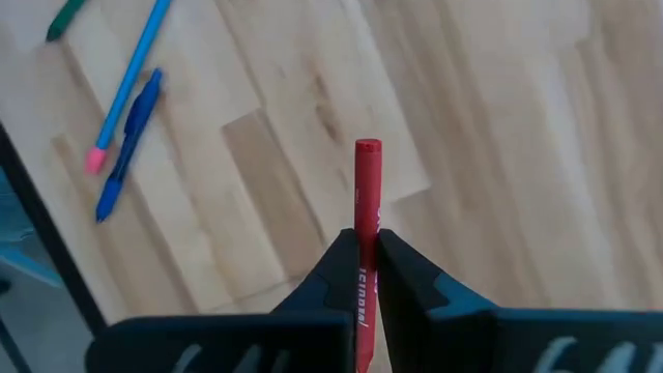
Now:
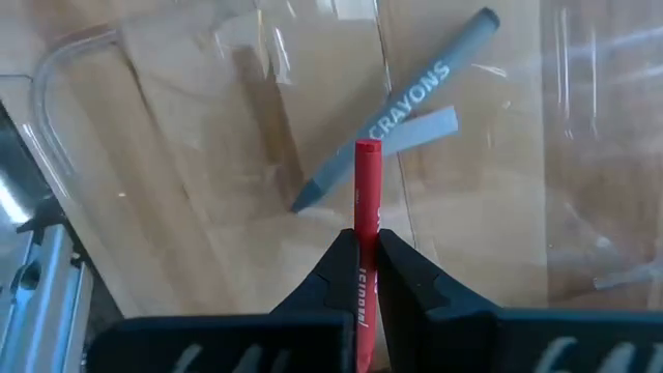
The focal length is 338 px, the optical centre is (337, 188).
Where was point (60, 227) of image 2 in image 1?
out of view
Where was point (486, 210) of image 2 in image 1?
out of view
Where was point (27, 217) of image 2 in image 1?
out of view
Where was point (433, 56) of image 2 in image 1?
hidden
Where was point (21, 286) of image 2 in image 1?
out of view
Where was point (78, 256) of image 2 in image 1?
out of view
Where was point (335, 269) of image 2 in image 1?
on the gripper
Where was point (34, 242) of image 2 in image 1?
out of view
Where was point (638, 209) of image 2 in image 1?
out of view
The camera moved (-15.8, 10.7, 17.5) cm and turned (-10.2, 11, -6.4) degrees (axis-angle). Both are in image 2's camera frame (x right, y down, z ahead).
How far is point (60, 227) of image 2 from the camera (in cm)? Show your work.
Same point in image 1: out of view, so can't triangulate
Estimated depth ≈ 13.0 cm
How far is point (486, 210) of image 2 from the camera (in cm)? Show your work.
Same point in image 1: out of view, so can't triangulate
Estimated depth ≈ 13.2 cm
